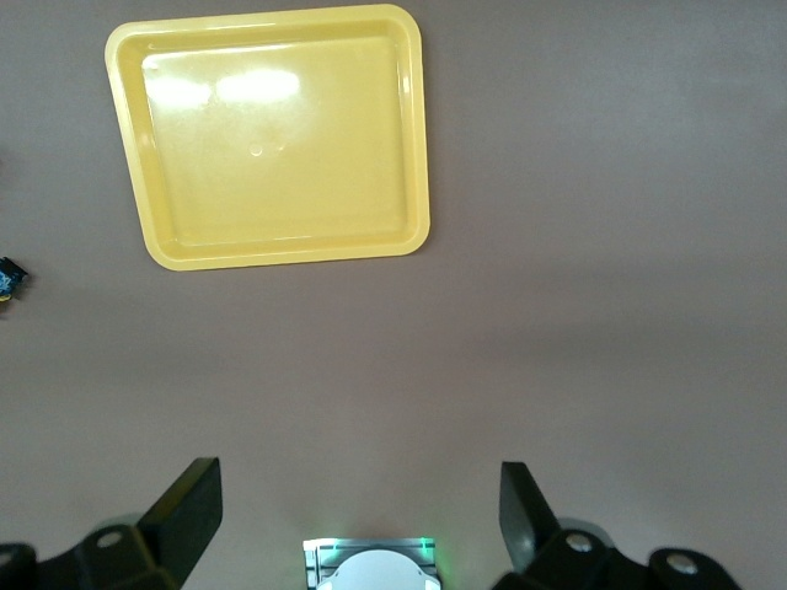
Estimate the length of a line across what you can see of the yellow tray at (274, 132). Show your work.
Physical size ≈ 33.2 cm
Edge pixels: (126, 148), (425, 127)
Apparent size = sqrt((425 - 126)^2 + (148 - 127)^2) = 300 px
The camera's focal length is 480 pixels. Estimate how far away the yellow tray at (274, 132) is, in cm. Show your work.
Distance = focal length * physical size / apparent size = 480 * 33.2 / 300 = 53.1 cm
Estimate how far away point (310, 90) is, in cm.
53.4
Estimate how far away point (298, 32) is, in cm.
50.8
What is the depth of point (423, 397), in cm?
64.4
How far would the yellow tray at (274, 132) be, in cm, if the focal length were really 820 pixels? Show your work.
Distance = focal length * physical size / apparent size = 820 * 33.2 / 300 = 90.7 cm
